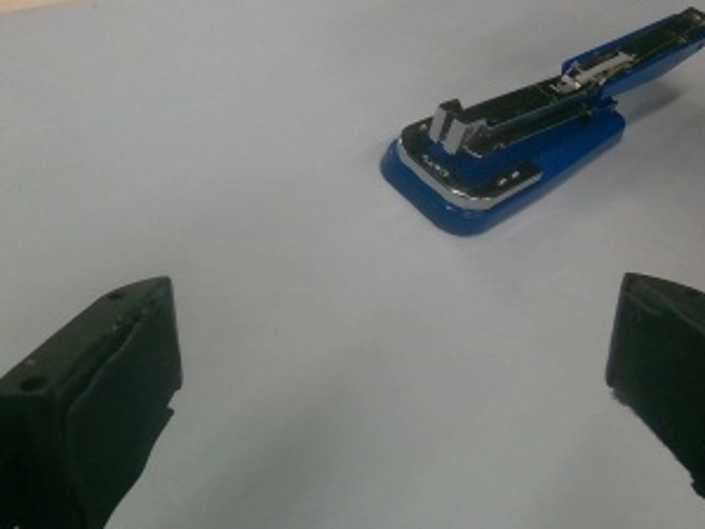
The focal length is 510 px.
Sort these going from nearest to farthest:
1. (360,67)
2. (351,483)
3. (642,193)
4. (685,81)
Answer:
(351,483) < (642,193) < (360,67) < (685,81)

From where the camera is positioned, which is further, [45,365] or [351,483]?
[351,483]

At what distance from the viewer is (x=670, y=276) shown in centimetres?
21.5

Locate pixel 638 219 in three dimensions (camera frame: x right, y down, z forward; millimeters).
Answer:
(130, -20, 234)

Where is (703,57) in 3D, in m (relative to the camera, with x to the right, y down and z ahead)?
(0.238, -0.140, 0.349)

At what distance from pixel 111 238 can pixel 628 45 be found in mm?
269

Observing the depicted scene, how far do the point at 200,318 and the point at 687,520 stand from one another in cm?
16.3

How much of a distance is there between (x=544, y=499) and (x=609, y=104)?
0.200 metres

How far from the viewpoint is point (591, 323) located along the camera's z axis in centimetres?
19.3

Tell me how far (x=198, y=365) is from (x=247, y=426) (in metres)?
0.026

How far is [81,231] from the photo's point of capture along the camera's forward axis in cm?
18.6

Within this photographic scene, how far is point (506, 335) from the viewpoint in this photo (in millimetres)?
184

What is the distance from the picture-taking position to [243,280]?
0.183 meters

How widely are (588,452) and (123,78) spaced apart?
0.254 metres

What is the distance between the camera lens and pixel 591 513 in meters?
0.149

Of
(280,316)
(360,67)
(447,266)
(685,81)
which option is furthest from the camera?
(685,81)

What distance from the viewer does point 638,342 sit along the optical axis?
0.274 ft

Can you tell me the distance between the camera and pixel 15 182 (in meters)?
0.196

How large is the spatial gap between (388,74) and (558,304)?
0.158 meters

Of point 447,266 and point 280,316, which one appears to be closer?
point 280,316

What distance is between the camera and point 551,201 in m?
0.234

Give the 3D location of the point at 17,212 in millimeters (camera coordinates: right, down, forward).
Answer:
(-125, -19, 187)
